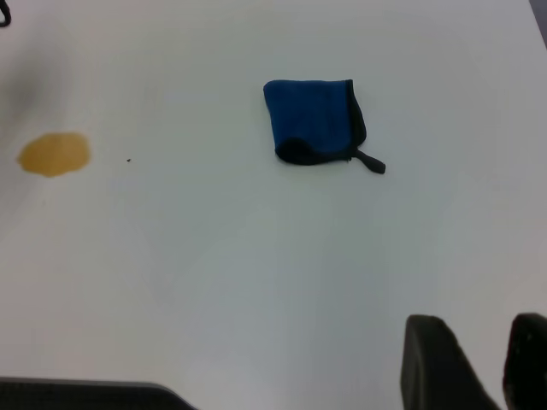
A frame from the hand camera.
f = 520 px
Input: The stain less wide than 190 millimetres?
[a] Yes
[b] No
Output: [a]
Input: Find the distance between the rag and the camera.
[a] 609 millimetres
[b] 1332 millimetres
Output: [a]
